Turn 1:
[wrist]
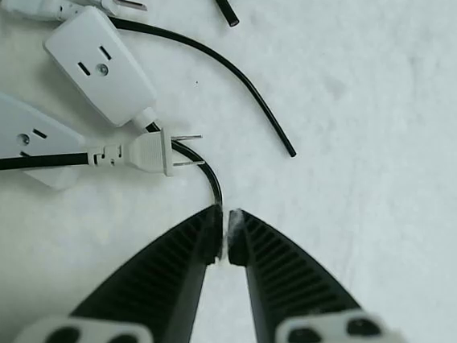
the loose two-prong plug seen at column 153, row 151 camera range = 6.8 inches
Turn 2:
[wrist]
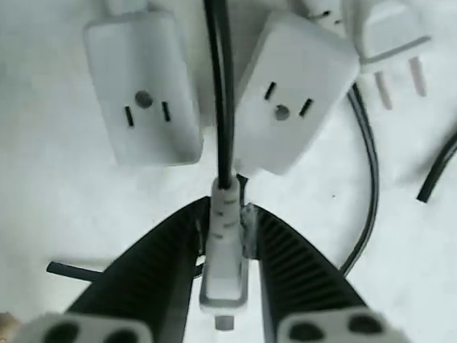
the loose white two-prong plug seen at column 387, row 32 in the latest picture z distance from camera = 4.6 inches
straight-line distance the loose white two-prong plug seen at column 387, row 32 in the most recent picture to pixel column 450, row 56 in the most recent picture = 1.3 inches
